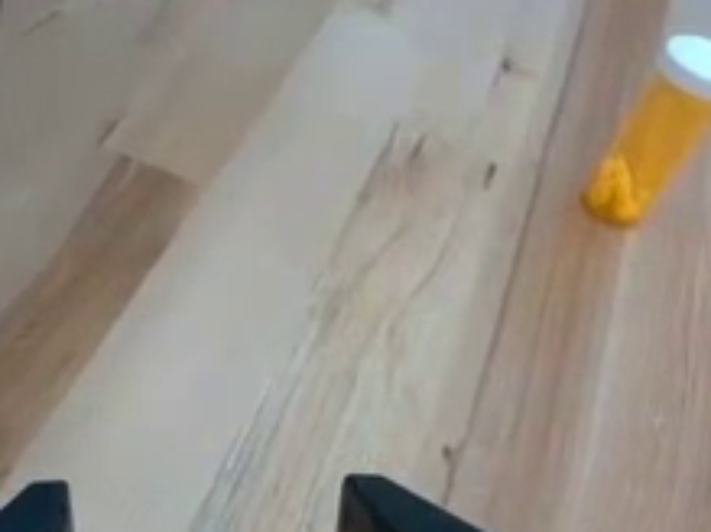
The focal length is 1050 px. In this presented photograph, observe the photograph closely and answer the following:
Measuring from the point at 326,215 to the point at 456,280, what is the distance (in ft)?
0.15

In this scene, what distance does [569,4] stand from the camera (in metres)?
0.51

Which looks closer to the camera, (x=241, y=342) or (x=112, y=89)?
(x=241, y=342)

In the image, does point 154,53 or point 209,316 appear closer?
point 209,316

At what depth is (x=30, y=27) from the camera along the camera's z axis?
1.228 feet

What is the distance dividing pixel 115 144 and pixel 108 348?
0.09m

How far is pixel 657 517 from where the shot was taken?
30.2cm

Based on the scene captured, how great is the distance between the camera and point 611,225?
0.40 meters

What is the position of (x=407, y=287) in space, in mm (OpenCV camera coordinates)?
(14, 7, 337)

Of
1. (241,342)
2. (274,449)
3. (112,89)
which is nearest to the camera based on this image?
(274,449)

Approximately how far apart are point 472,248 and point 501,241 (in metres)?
0.01

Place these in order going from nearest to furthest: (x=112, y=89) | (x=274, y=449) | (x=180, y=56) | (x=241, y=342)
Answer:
(x=274, y=449)
(x=241, y=342)
(x=112, y=89)
(x=180, y=56)

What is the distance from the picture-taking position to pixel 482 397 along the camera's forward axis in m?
0.31

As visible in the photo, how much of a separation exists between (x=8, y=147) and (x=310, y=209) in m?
0.10

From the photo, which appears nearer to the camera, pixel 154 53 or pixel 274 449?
pixel 274 449

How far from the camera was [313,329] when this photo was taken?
0.31 metres

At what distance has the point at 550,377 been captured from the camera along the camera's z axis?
32.9 cm

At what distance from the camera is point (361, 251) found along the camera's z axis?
1.122 ft

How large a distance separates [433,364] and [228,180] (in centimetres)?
9.0

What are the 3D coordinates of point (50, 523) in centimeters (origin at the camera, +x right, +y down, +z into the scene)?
(-2.7, 2.3, 8.8)

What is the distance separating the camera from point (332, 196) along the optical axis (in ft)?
1.18

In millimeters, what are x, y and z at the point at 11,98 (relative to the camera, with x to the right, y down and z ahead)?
(-115, -57, 341)

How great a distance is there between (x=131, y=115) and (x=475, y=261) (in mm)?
123
